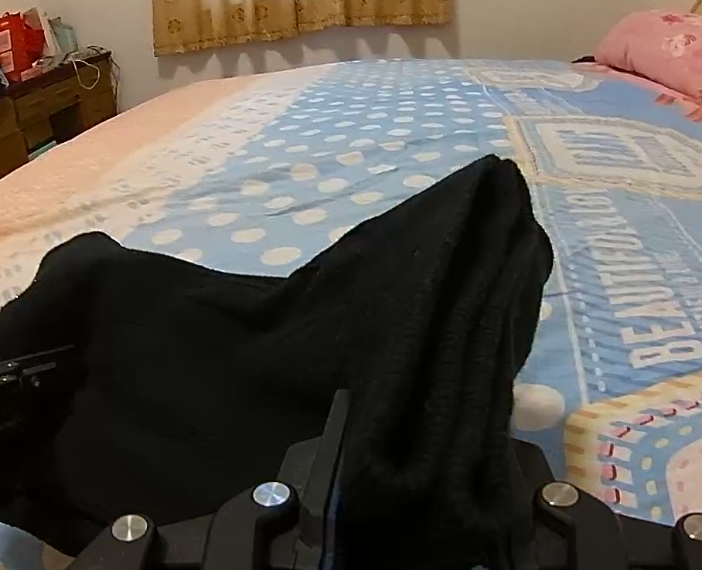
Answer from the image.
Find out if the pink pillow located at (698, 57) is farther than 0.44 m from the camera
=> Yes
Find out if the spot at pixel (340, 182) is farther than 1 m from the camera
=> No
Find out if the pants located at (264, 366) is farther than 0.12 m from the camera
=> Yes
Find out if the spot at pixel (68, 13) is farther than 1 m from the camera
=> Yes
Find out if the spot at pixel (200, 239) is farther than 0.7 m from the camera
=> No
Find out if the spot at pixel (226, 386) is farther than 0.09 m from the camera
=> Yes
